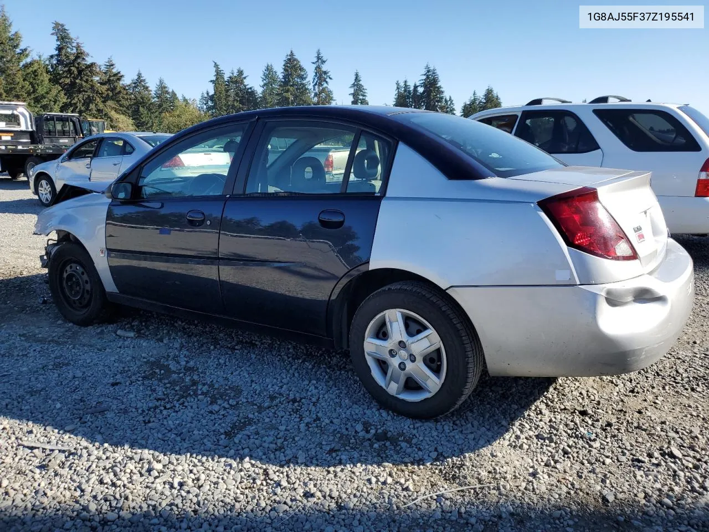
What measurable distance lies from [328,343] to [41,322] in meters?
2.83

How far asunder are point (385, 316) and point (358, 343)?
9.3 inches

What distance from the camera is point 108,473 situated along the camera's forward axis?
2.49 meters

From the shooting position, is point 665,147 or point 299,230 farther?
point 665,147

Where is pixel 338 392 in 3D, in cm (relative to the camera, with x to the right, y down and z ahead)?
(-10, 76, 325)

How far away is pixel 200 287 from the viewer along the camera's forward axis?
3582mm

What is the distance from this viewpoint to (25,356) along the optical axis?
3.81m

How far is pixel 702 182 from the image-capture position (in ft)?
18.6

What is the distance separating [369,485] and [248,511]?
525mm

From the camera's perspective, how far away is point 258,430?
2844 mm

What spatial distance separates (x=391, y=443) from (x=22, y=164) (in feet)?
68.3

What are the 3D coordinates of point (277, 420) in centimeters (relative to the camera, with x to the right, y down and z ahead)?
(-42, 84, 294)

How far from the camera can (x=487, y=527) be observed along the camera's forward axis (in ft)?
6.91

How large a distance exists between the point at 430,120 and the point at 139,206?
7.01ft

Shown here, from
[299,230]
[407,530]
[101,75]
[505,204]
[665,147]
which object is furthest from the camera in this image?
[101,75]

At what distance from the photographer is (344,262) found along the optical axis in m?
2.92

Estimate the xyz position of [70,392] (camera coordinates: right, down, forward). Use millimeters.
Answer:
(-1715, 765, 3279)

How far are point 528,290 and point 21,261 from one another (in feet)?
21.3

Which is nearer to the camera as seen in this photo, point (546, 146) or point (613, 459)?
point (613, 459)

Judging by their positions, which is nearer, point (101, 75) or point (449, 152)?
point (449, 152)

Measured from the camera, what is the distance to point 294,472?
249 centimetres

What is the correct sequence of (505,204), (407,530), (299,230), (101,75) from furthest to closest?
(101,75)
(299,230)
(505,204)
(407,530)

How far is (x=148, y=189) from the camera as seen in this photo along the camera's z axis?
3.94 meters
